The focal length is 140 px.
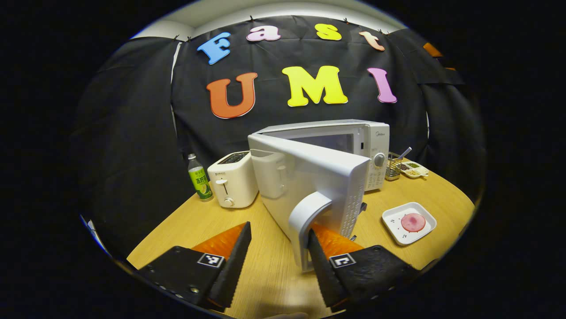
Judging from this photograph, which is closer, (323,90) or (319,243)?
(319,243)

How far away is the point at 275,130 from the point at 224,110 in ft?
1.594

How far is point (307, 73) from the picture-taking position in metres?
0.633

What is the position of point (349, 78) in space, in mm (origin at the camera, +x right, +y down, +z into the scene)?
(388, -555, 622)

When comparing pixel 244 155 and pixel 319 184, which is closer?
pixel 319 184

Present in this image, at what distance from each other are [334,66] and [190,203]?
1.069m

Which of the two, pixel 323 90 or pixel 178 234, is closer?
pixel 178 234

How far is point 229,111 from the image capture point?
0.681 metres

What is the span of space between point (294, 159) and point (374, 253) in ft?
0.444

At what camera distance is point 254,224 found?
339mm

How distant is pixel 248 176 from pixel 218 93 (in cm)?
58.9

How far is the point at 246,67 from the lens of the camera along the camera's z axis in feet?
2.007

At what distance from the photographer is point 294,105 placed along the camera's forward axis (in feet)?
2.266

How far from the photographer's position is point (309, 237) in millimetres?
113

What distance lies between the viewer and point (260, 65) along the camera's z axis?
61.4 centimetres

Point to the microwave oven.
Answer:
(336, 146)

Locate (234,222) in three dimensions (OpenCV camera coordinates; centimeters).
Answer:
(-13.7, 19.2, 35.0)

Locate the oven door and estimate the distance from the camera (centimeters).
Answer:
(305, 182), 15.3 centimeters

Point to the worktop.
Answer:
(424,186)

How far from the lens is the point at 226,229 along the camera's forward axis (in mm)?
321
